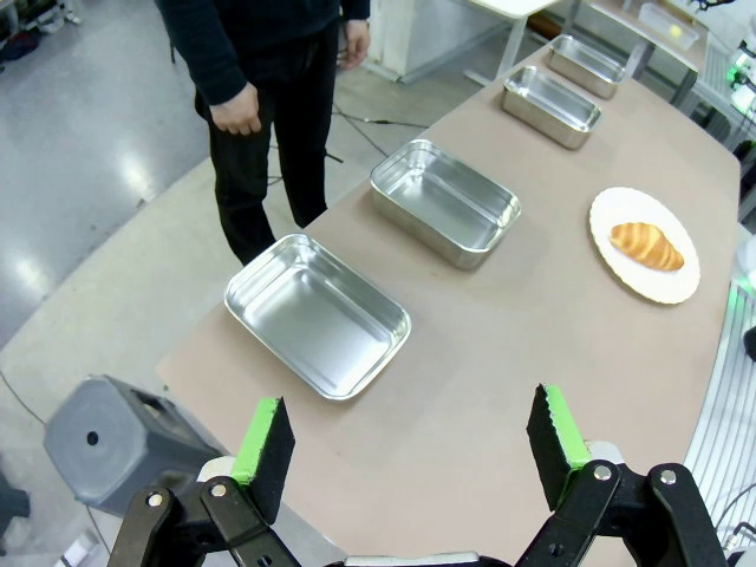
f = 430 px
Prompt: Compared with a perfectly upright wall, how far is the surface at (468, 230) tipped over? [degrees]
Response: Around 89 deg.

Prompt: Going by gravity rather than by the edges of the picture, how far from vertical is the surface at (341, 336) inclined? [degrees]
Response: Around 89 deg.

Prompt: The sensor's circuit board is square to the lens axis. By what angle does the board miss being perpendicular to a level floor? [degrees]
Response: Around 60 deg.

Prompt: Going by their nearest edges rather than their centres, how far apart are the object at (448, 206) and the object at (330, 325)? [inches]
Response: Around 4.1 inches.

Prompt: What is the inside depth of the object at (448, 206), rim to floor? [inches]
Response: Around 2.1 inches.

